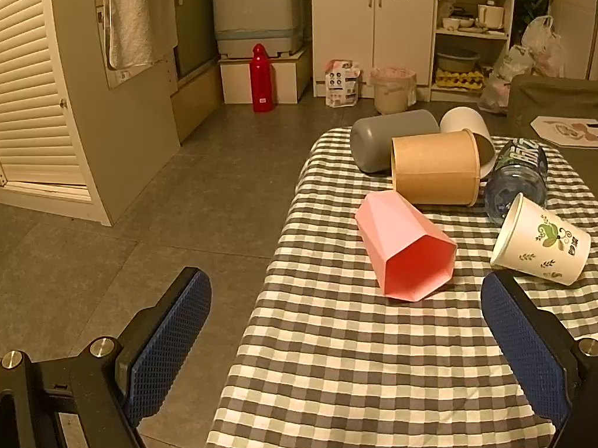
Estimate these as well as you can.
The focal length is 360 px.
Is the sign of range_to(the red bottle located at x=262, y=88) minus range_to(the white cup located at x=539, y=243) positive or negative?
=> Positive
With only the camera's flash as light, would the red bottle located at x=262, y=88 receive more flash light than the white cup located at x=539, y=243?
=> No
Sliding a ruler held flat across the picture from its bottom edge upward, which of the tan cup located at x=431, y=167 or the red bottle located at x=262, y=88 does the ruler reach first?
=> The tan cup
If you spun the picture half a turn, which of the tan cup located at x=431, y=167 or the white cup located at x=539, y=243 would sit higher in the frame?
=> The white cup
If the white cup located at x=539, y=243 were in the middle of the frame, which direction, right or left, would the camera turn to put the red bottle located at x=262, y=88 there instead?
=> Left
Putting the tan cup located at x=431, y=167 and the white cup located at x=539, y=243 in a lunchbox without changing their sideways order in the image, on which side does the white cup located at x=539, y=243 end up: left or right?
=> Right
